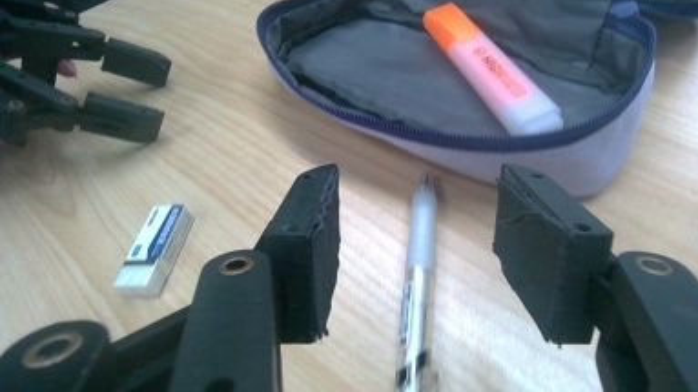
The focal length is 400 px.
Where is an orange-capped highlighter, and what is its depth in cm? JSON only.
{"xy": [522, 104], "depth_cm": 19.2}
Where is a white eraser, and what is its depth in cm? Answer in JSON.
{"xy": [148, 263], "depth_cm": 17.5}
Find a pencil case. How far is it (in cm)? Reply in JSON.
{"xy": [356, 55], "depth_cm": 26.6}
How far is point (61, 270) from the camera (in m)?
0.193
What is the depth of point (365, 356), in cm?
14.6
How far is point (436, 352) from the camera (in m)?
0.143
